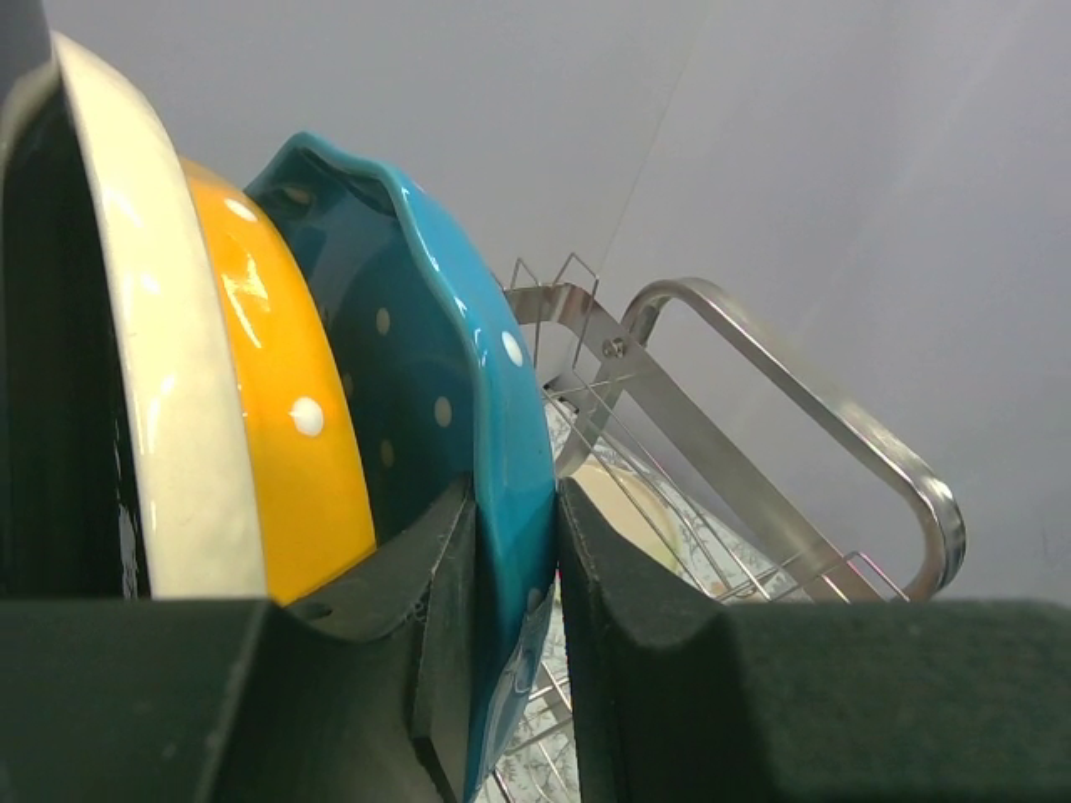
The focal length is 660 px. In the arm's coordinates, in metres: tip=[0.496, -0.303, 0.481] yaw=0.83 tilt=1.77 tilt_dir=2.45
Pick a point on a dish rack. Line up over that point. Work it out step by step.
Dish rack: at (787, 561)
Spot straight below the gripper: (516, 486)
Error right in the image ≈ 0.157 m
Error up in the image ≈ 0.091 m (measured in the arm's xy plane; from this camera angle, the point appears below the landing spot)
Image right, in the arm's axes = (cos(yaw), sin(yaw)) = (cos(0.83), sin(0.83)) = (0.675, 0.738)
Image up, in the arm's axes = (-sin(yaw), cos(yaw)) = (-0.738, 0.675)
Move = error right * image right + error up * image up = 0.157 * (0.675, 0.738) + 0.091 * (-0.738, 0.675) = (0.039, 0.177) m
Goal = tip + move = (0.496, -0.303) + (0.039, 0.177) = (0.535, -0.126) m
Length of the move = sqrt(0.039^2 + 0.177^2) = 0.181 m
Lined up to begin with (within 0.02 m)? 0.181 >= 0.02, so no
